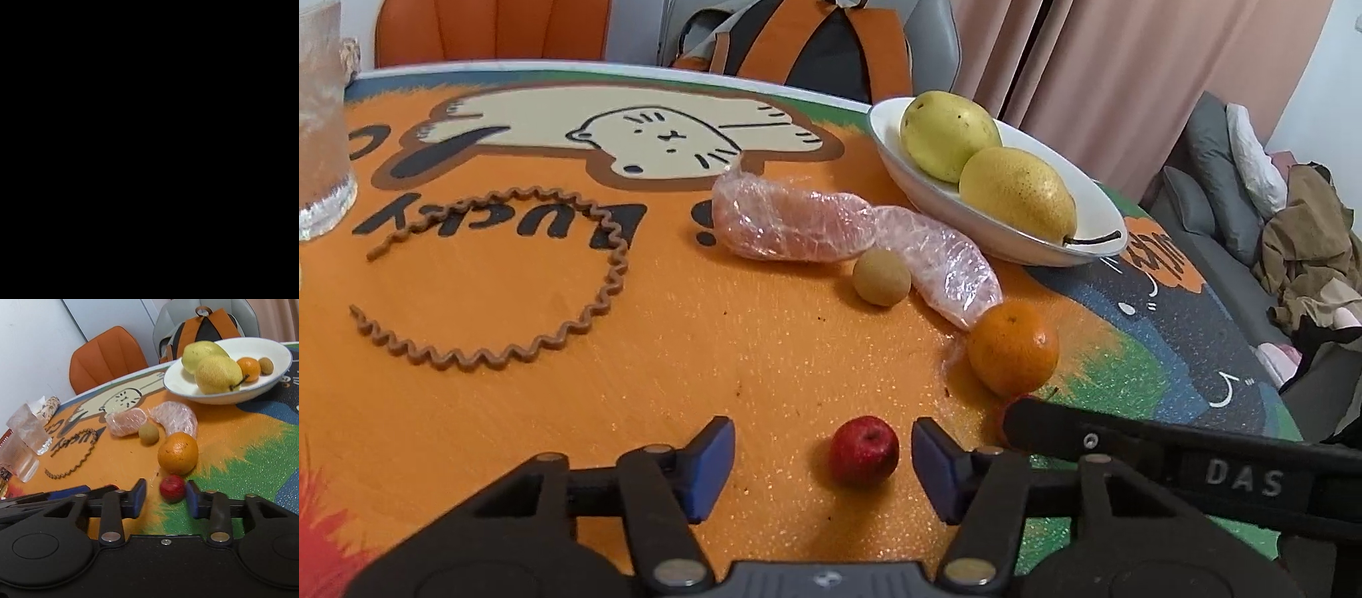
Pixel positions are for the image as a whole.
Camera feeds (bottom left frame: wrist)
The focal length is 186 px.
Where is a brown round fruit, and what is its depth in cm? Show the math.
Pixel: (148, 433)
Edges: (141, 424), (155, 443)
Apparent size = sqrt((155 - 141)^2 + (443 - 424)^2) = 24 px
Physical size ≈ 3.2 cm
Depth = focal length * physical size / apparent size = 186 * 3.2 / 24 = 24.8 cm
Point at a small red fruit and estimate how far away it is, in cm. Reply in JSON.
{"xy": [172, 488], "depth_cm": 16.1}
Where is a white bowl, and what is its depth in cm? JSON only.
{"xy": [283, 357], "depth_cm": 21.4}
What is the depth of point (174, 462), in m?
0.172
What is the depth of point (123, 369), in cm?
102.3
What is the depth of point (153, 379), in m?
0.413
